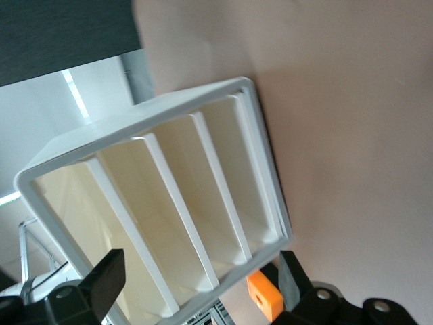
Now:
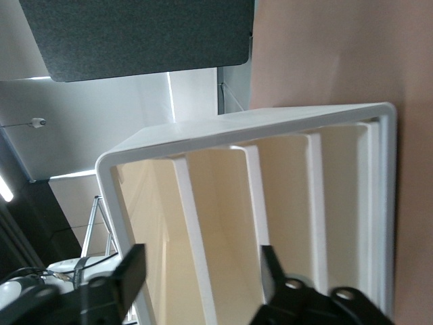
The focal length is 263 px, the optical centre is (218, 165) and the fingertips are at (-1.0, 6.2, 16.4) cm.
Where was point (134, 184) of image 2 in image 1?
[59, 191]
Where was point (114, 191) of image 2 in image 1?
[40, 201]
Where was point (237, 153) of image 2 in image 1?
[140, 142]
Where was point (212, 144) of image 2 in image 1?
[115, 140]
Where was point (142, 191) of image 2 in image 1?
[69, 197]
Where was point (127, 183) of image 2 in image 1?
[51, 192]
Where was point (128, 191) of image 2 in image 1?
[55, 198]
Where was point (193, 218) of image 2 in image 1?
[121, 209]
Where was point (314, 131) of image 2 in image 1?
[196, 110]
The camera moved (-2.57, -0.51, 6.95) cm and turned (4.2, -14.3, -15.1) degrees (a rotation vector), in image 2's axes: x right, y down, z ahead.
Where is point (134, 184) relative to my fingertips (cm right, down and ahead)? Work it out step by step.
Same point in image 1: (59, 191)
Lens distortion: small
Without the rotation = (59, 191) rotated by (-4.2, 14.3, 15.1) degrees = (134, 177)
Disparity in y = 177 - 184 = -7 px, too small to triangulate
Depth by eye ~ 31.6 cm
Right of the camera = (x - centre x) * depth / focal length = (134 - 218) * 31.6 / 263 = -10.1 cm
Down from the camera = (y - centre y) * depth / focal length = (184 - 165) * 31.6 / 263 = 2.3 cm
From the fingertips = (right, down, depth) - fingertips = (-10.1, 2.3, 31.6) - (-1.0, 6.2, 16.4) = (-9.1, -3.9, 15.2) cm
Would closing now pinch that exact spot? no
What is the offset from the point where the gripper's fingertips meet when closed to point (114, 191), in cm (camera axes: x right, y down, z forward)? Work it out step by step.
Same point in image 1: (40, 201)
Lens distortion: small, but there's too little parallax to triangulate reliably
Depth by eye ~ 22.6 cm
Right of the camera = (x - centre x) * depth / focal length = (114 - 218) * 22.6 / 263 = -8.9 cm
Down from the camera = (y - centre y) * depth / focal length = (191 - 165) * 22.6 / 263 = 2.2 cm
From the fingertips = (right, down, depth) - fingertips = (-8.9, 2.2, 22.6) - (-1.0, 6.2, 16.4) = (-7.9, -4.0, 6.2) cm
Would closing now pinch that exact spot? no
